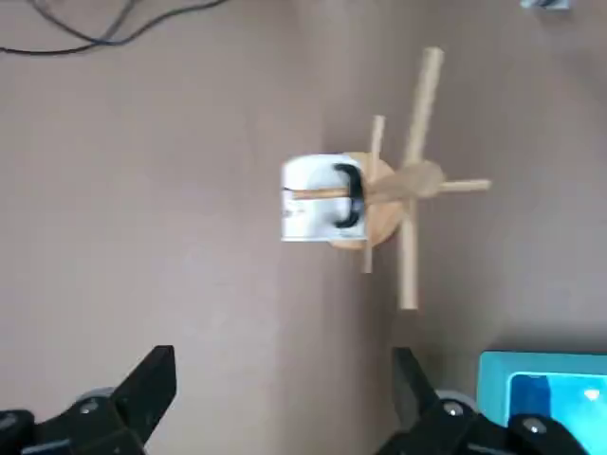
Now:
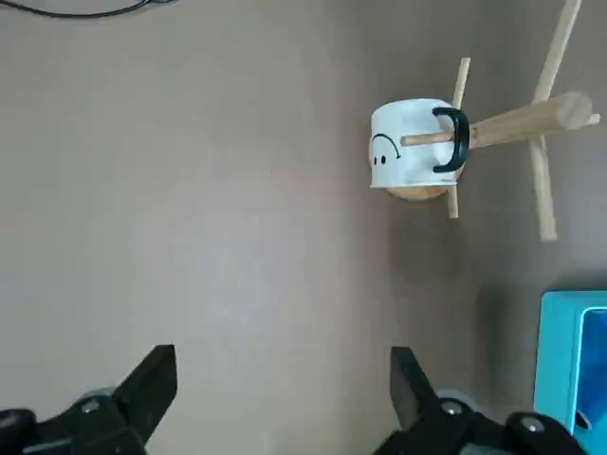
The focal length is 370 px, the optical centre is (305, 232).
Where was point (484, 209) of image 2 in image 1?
[421, 263]
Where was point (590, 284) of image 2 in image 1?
[527, 346]
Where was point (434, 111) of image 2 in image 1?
[336, 167]
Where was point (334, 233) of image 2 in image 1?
[269, 278]
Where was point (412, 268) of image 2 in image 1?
[347, 319]
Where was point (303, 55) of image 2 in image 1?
[248, 103]
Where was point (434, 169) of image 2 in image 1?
[336, 224]
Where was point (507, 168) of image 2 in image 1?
[445, 224]
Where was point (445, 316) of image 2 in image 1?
[380, 371]
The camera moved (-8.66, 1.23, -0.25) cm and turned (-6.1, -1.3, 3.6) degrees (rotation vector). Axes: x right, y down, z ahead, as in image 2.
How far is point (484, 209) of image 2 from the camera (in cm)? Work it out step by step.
Match in image 1: (421, 263)
Lens distortion: small
Without the rotation = (421, 263) rotated by (6.1, 1.3, -3.6) degrees = (431, 216)
Shift in x = 431 - 484 = -53 px
Pixels from centre = 431 - 305 = 126 px
Depth = (focal length * move right - pixels from centre * move ahead) / shift = (370 * (-8.66) - 126 * (-0.25)) / (-53) = (-3204.2 - (-31.5)) / (-53) = -3172.7 / (-53) = 59.9 cm
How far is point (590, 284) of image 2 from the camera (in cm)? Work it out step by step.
Match in image 1: (527, 346)
Lens distortion: small
Without the rotation = (527, 346) rotated by (6.1, 1.3, -3.6) degrees = (538, 291)
Shift in x = 538 - 590 = -52 px
Pixels from centre = 538 - 305 = 233 px
Depth = (focal length * move right - pixels from centre * move ahead) / shift = (370 * (-8.66) - 233 * (-0.25)) / (-52) = (-3204.2 - (-58.25)) / (-52) = -3145.95 / (-52) = 60.5 cm
